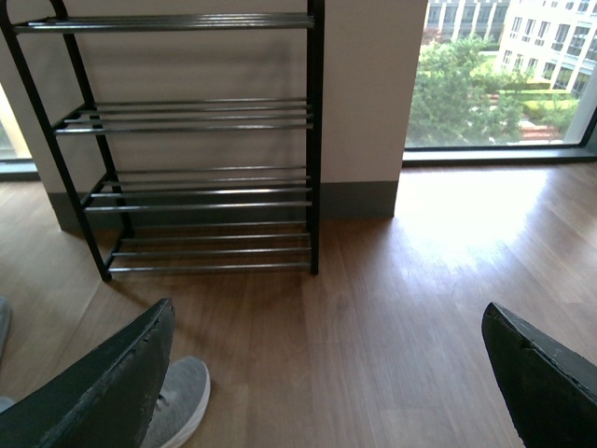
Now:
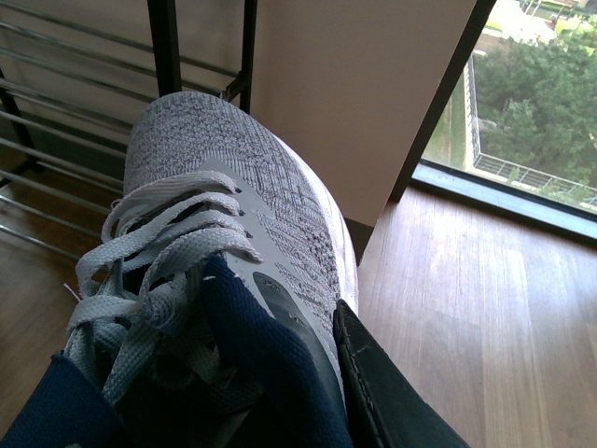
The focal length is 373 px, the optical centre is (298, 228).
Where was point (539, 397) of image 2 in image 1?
hidden
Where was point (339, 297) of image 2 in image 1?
moved
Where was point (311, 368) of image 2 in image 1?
on the gripper
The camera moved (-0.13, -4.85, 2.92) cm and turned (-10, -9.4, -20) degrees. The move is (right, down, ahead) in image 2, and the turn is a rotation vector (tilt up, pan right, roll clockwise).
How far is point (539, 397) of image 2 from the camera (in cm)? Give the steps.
Match in image 1: hidden, so can't triangulate
Depth by eye ≈ 68.4 cm
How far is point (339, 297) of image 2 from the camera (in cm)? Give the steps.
Match in image 1: it moved, so can't triangulate
Depth by eye ≈ 11.1 cm
